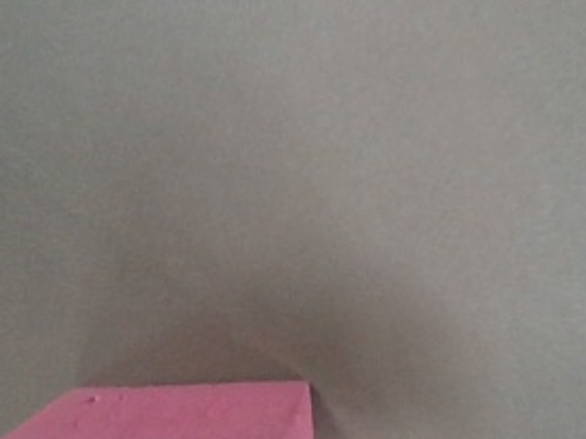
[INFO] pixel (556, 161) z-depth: 18.8 centimetres
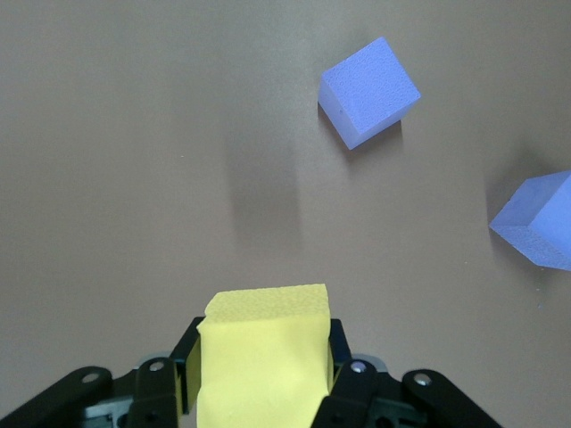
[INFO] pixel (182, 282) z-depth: 34.7 centimetres
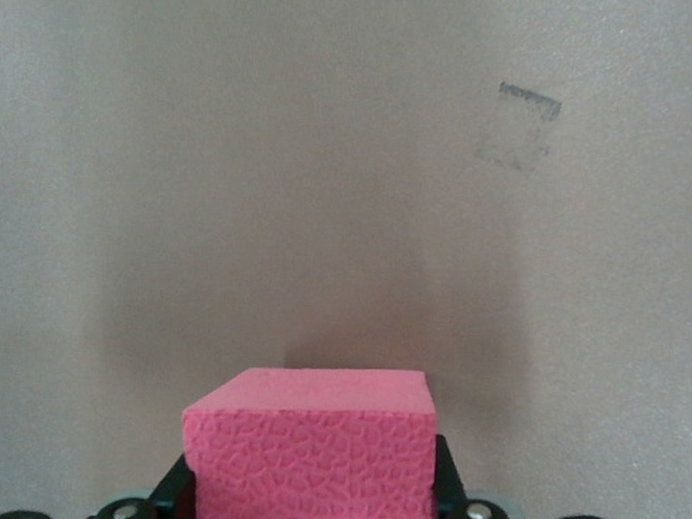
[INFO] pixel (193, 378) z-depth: 20.2 centimetres
